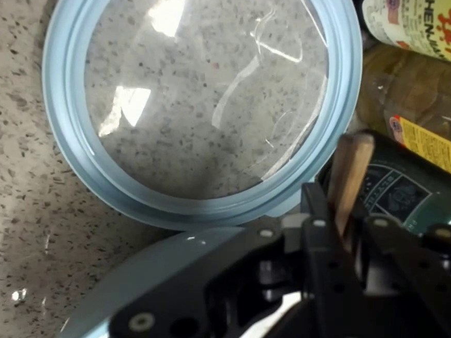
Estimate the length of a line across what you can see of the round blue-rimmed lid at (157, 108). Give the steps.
Real span ~ 19.0 cm
Opposite edges: (47, 108), (353, 108)
Span in the image = 353 - 47 = 306 px
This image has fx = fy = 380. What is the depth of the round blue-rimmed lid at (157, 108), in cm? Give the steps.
Depth = focal length * real span / span in the image = 380 * 19.0 / 306 = 23.6 cm
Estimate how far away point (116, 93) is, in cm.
21.1
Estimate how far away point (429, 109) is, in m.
0.217
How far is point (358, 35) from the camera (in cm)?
24.0
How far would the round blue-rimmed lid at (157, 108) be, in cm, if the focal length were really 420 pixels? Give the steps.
Depth = focal length * real span / span in the image = 420 * 19.0 / 306 = 26.1 cm
